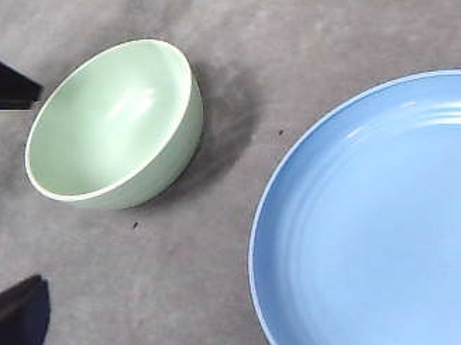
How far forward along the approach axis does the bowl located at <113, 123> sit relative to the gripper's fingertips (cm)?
37.8
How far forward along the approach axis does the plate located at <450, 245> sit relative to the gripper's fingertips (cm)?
19.3
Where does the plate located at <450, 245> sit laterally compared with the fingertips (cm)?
9.7 to the right
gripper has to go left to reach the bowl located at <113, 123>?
yes
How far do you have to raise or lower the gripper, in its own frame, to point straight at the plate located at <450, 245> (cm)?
10.4 down
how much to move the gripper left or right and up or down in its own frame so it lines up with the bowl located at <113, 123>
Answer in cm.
12.5 to the left and 9.9 down
